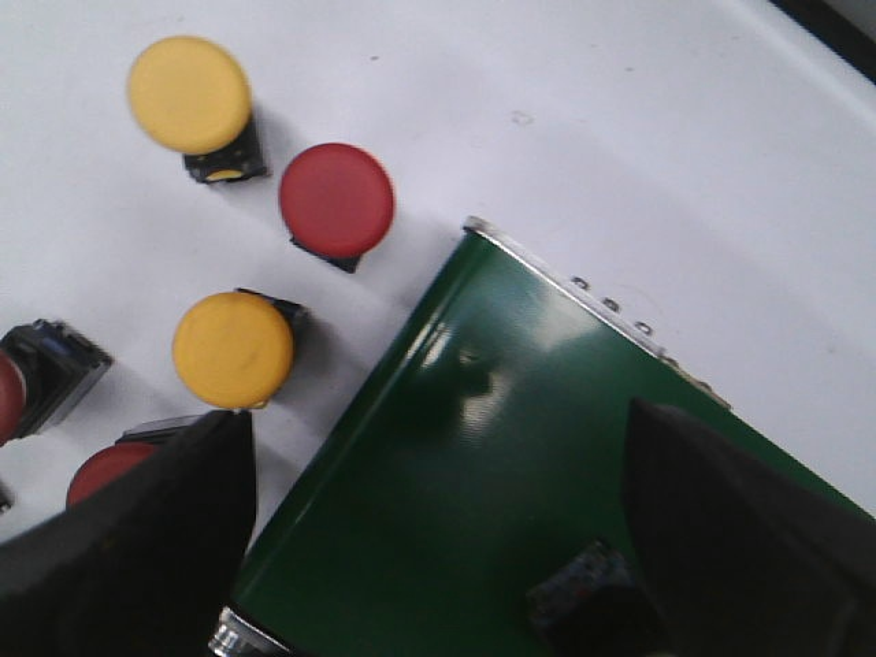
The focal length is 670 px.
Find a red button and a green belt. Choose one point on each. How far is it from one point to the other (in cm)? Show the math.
Red button: pixel (337, 201), depth ~ 22.2 cm
Green belt: pixel (520, 409), depth ~ 23.2 cm
Offset across the image ~ 9.4 cm
Depth offset = 23.2 - 22.2 = 1.0 cm
Total distance = sqrt(offset across the image**2 + depth offset**2) = sqrt(9.4**2 + 1.0**2) = 9.5 cm
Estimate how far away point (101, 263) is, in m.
0.283
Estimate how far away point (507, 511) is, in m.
0.232
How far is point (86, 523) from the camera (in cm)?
7.5
